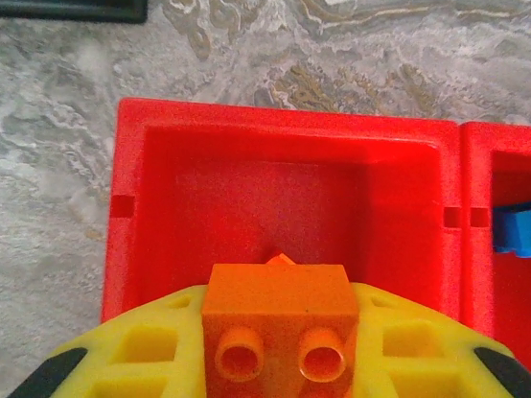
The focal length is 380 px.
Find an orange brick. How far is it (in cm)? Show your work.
Pixel: (280, 323)
Edge pixels: (203, 330), (356, 330)
Span in pixels = 356 − 203 = 153 px
Real span ≈ 2.9 cm
Distance = focal length × real span / span in pixels = 380 × 2.9 / 153 = 7.2 cm
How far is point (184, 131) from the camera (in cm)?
12.9
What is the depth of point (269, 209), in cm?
19.7
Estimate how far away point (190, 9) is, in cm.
20.4
